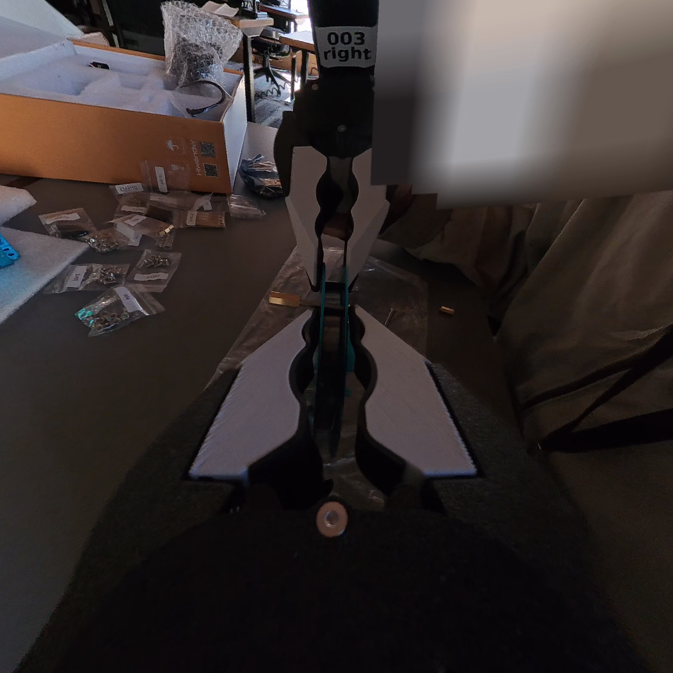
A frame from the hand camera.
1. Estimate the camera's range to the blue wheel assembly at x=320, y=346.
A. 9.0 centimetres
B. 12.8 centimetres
B
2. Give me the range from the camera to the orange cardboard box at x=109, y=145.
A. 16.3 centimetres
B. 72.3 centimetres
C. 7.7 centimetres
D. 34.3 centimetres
D
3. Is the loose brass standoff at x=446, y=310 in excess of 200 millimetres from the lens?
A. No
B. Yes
B
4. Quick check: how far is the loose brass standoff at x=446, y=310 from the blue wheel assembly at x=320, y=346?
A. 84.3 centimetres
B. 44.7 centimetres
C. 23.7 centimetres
C
